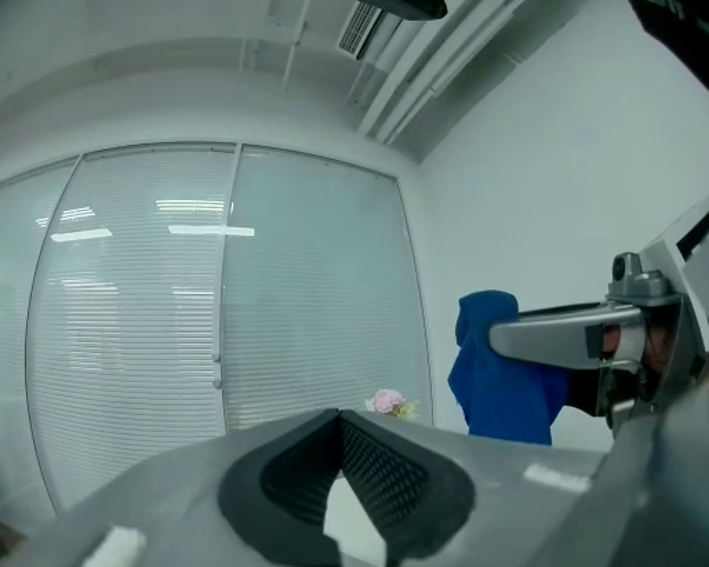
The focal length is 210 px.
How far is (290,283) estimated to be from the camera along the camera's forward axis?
876 millimetres

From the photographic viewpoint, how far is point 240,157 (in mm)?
923

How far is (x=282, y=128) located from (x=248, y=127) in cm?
19.4

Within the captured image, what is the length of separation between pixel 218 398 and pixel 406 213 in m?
1.391

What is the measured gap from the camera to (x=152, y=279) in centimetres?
63.1

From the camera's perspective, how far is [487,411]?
134 millimetres

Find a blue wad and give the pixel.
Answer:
(502, 386)

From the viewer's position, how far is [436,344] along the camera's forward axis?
1.118m

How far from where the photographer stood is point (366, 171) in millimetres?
1255

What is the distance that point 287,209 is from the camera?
961mm

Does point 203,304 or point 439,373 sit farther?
point 439,373

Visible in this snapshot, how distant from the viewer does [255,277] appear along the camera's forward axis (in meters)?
0.818

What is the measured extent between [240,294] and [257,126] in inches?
39.64

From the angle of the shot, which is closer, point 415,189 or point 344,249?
point 344,249

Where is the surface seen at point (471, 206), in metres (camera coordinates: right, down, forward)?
(0.677, -0.456, 1.118)

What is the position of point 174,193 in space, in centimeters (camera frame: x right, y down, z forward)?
(-82.7, -44.5, 74.5)

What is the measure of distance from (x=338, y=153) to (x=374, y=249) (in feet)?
2.138

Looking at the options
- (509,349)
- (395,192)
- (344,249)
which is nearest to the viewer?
(509,349)
